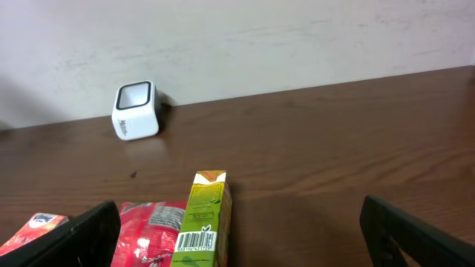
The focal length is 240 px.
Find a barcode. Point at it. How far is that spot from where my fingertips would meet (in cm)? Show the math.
Where the fingertips would meet: at (234, 220), depth ~ 9.5 cm
Barcode: at (195, 241), depth ~ 21.5 cm
Ahead = object depth - fingertip depth = 21.5 - 9.5 = 12.0 cm
Right of the fingertips ~ -3.5 cm
Down from the fingertips ~ 6.3 cm
Distance = sqrt(ahead**2 + right**2 + down**2) = sqrt(12.0**2 + (-3.5)**2 + 6.3**2) = 14.0 cm
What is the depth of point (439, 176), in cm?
30.6
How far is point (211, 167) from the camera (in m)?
0.39
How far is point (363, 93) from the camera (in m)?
0.53
